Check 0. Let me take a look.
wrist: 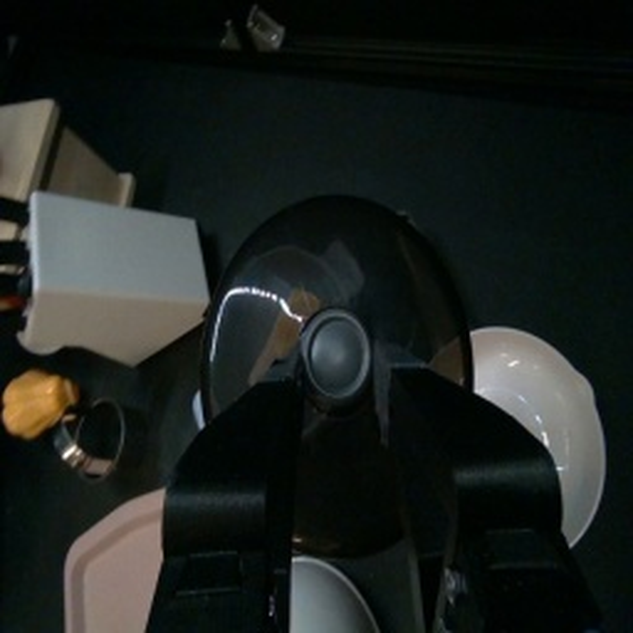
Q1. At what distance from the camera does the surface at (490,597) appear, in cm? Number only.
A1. 6.5

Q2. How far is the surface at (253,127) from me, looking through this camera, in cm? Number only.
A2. 48.8

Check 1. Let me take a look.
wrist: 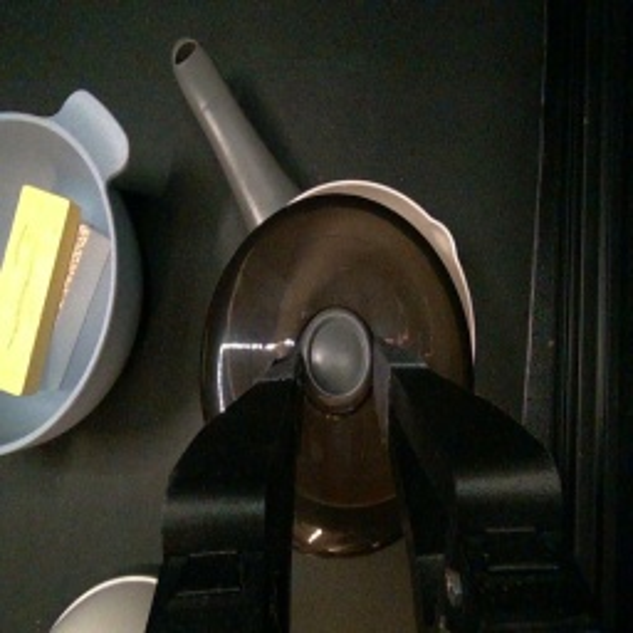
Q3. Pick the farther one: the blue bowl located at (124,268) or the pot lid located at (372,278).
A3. blue bowl

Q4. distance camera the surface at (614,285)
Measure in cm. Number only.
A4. 20.7

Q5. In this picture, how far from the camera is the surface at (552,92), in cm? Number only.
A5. 23.2

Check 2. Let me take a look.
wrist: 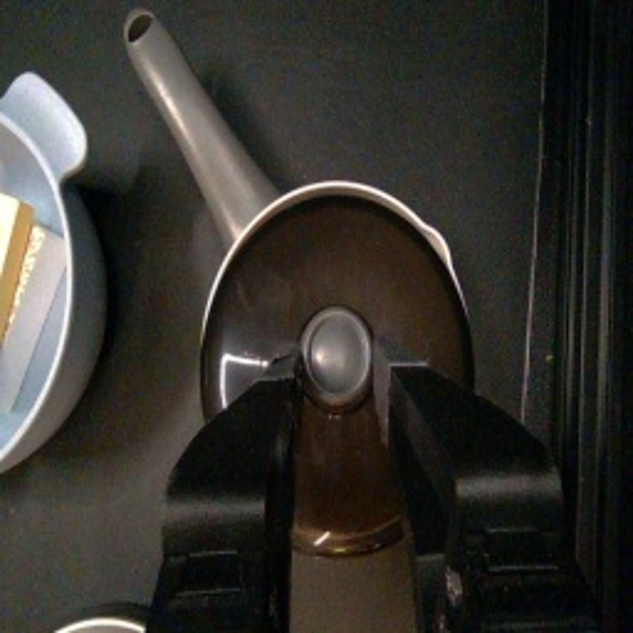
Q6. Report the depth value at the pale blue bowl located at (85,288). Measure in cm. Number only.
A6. 18.5

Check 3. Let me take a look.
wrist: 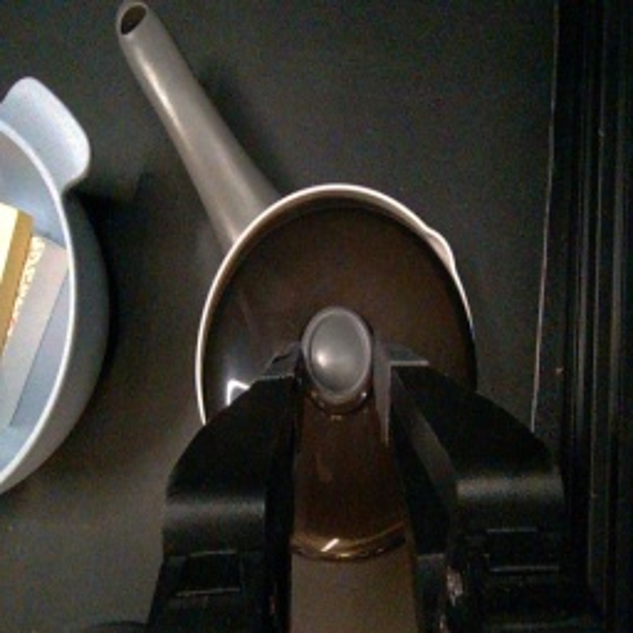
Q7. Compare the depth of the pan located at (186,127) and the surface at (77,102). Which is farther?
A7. surface at (77,102)

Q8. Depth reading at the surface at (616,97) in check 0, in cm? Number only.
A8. 33.0

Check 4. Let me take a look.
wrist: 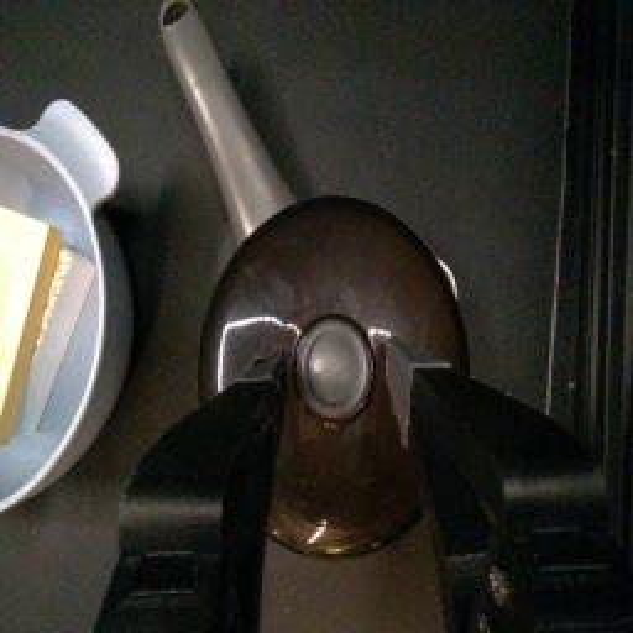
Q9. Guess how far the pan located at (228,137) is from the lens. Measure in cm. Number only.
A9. 20.3

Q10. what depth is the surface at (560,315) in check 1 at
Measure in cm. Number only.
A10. 21.6

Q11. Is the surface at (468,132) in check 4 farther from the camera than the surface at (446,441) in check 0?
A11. yes

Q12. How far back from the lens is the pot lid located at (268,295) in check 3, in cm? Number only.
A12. 14.7

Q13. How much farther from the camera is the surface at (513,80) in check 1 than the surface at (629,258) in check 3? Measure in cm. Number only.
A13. 4.3

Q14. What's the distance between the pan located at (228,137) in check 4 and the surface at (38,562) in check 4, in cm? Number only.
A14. 20.9

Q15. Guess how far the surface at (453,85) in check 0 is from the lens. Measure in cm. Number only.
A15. 40.0

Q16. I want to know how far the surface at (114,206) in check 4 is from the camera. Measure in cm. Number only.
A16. 23.6

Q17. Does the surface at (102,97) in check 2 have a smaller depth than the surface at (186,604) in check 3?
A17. no

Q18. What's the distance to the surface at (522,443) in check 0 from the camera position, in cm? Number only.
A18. 7.7

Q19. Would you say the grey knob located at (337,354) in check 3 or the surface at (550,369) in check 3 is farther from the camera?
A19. surface at (550,369) in check 3

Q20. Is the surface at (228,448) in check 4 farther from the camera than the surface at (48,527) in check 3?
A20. no

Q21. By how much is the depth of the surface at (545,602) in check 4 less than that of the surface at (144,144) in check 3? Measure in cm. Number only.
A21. 16.5

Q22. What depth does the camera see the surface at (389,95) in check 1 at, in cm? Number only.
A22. 24.7

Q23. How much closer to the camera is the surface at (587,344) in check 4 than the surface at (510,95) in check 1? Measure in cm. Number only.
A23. 3.2

